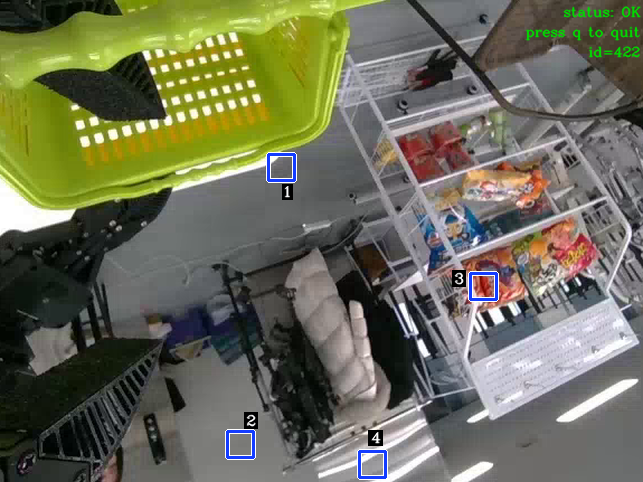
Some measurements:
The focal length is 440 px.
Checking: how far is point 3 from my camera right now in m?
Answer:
1.65m
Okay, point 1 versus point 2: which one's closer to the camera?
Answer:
point 1
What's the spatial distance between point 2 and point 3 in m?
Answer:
3.57m
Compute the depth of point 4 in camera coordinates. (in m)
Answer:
3.55m
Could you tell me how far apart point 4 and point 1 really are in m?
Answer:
2.54m
